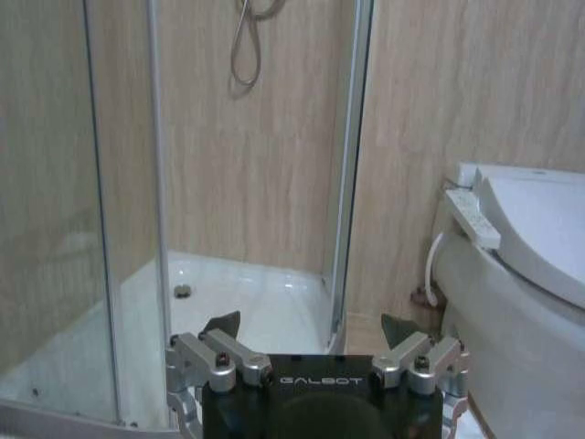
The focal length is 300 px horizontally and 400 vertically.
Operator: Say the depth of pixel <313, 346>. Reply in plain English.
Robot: The z-distance from the camera to pixel <313, 346> is 1065mm.
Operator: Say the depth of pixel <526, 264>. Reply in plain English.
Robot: The z-distance from the camera to pixel <526, 264> is 770mm.
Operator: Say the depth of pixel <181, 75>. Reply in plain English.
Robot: The z-distance from the camera to pixel <181, 75> is 1314mm.
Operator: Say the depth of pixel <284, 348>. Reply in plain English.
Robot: The z-distance from the camera to pixel <284, 348> is 1046mm.
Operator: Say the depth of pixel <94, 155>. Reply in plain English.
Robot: The z-distance from the camera to pixel <94, 155> is 563mm.
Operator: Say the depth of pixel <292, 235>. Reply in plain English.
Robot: The z-distance from the camera to pixel <292, 235> is 1385mm.
